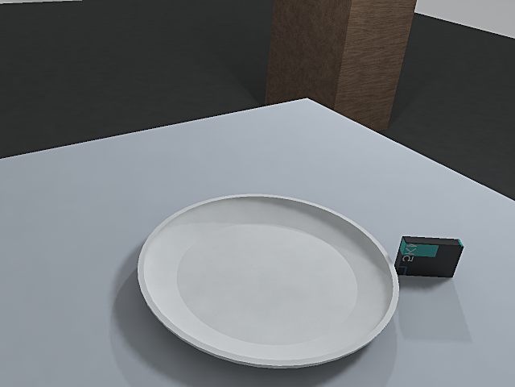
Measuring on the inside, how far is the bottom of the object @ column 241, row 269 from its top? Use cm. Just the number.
1.5
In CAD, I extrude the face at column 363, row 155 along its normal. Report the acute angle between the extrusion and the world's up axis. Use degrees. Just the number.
0
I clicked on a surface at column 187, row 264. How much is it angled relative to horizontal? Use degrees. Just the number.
0
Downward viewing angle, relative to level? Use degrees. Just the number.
31
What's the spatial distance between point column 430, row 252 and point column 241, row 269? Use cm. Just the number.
16.4
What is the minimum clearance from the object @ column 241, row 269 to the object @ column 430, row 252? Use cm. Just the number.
1.0
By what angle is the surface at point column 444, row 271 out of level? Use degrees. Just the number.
90
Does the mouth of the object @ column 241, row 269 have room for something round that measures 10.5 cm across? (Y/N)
Y
